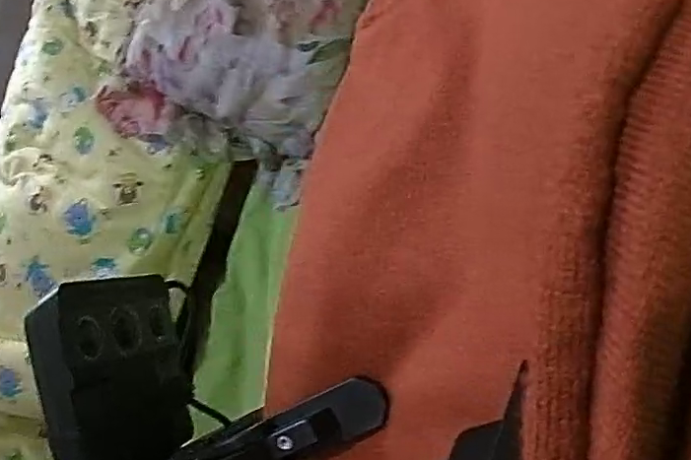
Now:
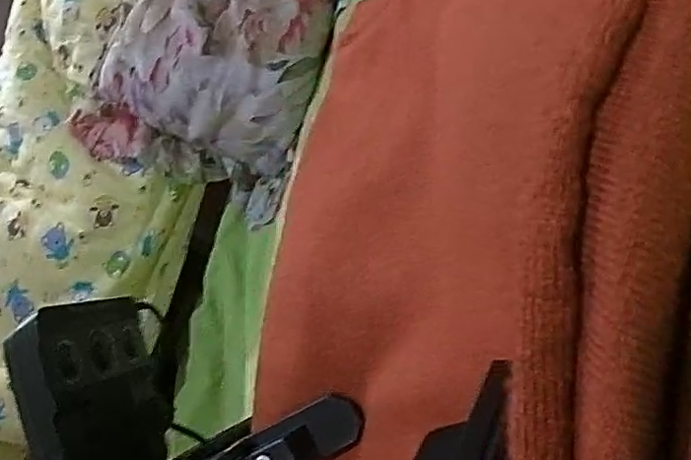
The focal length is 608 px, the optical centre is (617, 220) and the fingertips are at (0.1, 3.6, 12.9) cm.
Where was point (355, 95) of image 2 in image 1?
[376, 78]
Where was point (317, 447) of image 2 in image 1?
[341, 430]
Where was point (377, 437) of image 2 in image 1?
[402, 426]
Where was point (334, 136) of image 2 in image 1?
[355, 119]
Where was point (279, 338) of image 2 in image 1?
[293, 323]
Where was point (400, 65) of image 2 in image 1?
[423, 49]
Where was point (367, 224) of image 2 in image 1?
[390, 210]
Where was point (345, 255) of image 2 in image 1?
[365, 242]
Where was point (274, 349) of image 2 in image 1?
[288, 334]
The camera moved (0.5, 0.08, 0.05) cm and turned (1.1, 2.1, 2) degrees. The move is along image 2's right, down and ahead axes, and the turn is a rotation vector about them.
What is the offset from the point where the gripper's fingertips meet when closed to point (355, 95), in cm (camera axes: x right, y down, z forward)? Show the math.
Match in image 1: (376, 78)
Lens distortion: too large to triangulate
Depth ≈ 22.3 cm
Right of the camera ≈ -10.5 cm
Down from the camera ≈ -5.0 cm
From the fingertips = (right, down, depth) − fingertips = (-10.5, -5.0, 22.3) − (0.1, 3.6, 12.9) = (-10.6, -8.6, 9.4) cm
Between the fingers? no
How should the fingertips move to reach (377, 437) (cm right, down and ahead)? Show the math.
Match in image 1: (402, 426)
Lens distortion: too large to triangulate
Depth ≈ 16.6 cm
Right of the camera ≈ -7.3 cm
Down from the camera ≈ 6.6 cm
From the fingertips = (right, down, depth) − fingertips = (-7.3, 6.6, 16.6) − (0.1, 3.6, 12.9) = (-7.4, 3.0, 3.7) cm
Between the fingers? no
